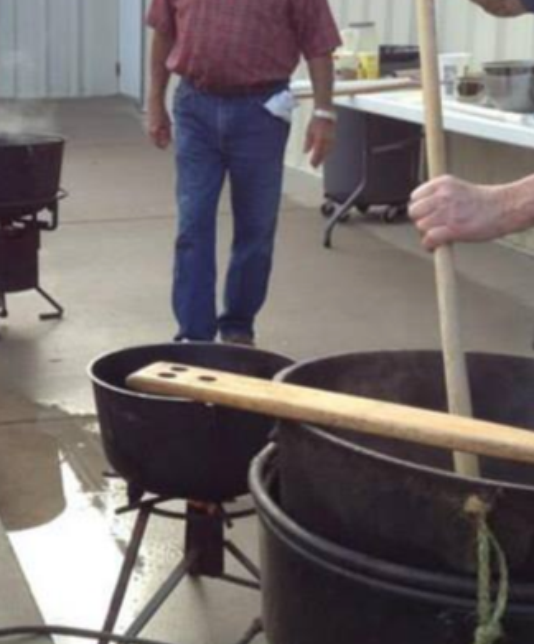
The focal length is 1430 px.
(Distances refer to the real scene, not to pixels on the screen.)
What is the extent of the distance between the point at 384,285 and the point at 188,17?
210 centimetres

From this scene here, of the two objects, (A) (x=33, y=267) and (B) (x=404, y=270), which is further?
(B) (x=404, y=270)

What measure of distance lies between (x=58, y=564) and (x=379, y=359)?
1.85m

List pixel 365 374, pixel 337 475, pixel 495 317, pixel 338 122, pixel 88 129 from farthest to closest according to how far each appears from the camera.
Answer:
1. pixel 88 129
2. pixel 338 122
3. pixel 495 317
4. pixel 365 374
5. pixel 337 475

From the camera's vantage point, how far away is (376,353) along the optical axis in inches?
90.6

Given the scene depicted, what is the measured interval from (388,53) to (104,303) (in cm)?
245

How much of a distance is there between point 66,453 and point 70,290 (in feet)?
7.37

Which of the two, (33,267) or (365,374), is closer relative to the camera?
(365,374)

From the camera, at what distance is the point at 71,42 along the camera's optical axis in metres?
15.3

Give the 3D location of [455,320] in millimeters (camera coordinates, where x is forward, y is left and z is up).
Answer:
(2115, -281, 2)

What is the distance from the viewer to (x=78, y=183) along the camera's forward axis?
10062 mm

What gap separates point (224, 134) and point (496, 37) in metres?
2.80

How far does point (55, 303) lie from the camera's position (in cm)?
639

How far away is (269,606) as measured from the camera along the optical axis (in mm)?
1946

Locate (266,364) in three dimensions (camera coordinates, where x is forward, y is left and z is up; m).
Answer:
(3.37, 0.00, -0.10)

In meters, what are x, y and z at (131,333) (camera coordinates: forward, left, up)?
(6.11, 0.58, -0.05)

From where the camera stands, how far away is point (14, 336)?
6090 millimetres

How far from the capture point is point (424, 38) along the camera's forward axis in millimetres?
2340

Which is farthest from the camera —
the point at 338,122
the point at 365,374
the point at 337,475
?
the point at 338,122

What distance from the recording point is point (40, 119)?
1383cm

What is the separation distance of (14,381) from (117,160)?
5.84 m

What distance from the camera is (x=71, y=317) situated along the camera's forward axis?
6.41m

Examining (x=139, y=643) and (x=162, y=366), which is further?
(x=139, y=643)
